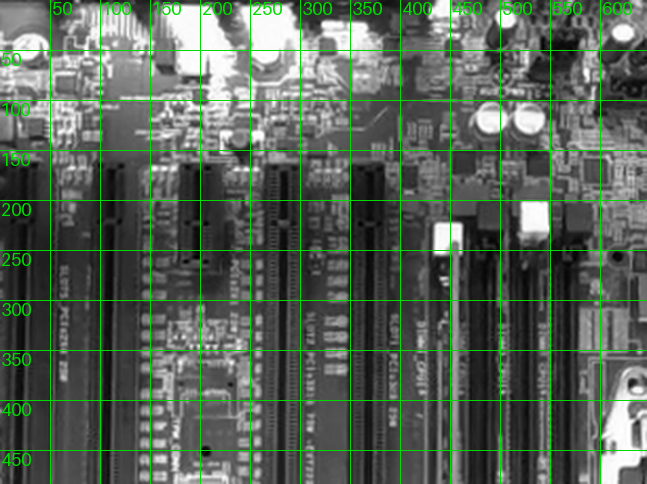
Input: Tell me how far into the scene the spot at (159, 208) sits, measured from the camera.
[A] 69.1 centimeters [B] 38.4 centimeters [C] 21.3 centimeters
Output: C
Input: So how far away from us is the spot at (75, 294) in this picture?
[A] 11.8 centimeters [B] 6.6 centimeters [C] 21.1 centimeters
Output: C
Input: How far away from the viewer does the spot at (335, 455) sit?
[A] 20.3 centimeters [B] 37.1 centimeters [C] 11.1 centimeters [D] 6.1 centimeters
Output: A
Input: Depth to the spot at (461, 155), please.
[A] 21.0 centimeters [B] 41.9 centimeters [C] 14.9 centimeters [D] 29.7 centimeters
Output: A
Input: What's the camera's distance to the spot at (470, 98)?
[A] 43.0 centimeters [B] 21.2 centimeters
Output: B
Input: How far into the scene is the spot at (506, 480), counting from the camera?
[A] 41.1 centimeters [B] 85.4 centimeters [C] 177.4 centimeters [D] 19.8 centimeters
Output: D
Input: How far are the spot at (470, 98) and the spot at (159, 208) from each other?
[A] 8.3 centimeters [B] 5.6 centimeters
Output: A
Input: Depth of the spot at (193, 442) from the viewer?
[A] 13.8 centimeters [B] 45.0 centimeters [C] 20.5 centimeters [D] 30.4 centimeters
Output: C
